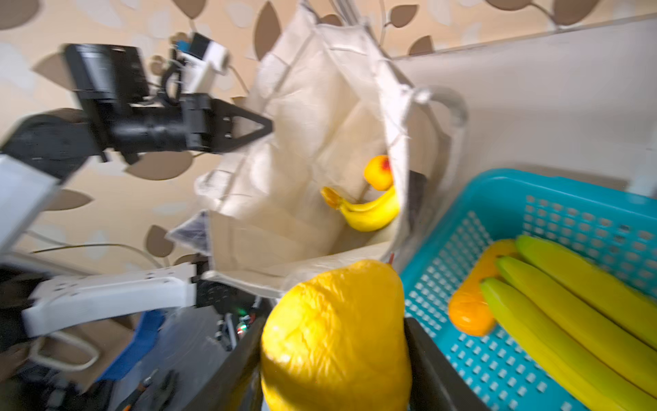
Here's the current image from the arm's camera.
**The surface at [560, 301] vs the wrinkled yellow fruit at [334, 334], which is nearer the lens?**
The wrinkled yellow fruit at [334, 334]

**Looking from the camera, how much further away is the round orange fruit at [378, 172] than the surface at [389, 117]?**
About 217 millimeters

**From the camera, how far is the surface at [607, 130]?**
About 300 millimeters

